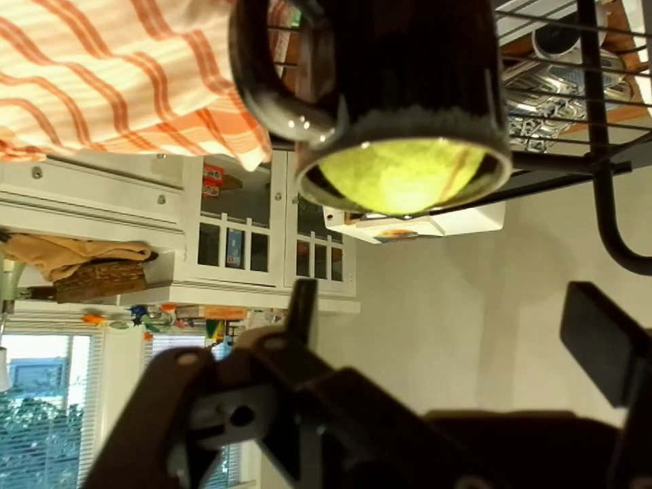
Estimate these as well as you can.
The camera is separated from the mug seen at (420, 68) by 0.5 feet.
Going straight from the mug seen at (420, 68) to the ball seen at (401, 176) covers 0.1 feet.
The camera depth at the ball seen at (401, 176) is 0.5 feet.
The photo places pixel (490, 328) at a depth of 7.1 feet.
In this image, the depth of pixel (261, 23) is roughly 0.5 feet.
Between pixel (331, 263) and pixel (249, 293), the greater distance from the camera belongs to pixel (331, 263).
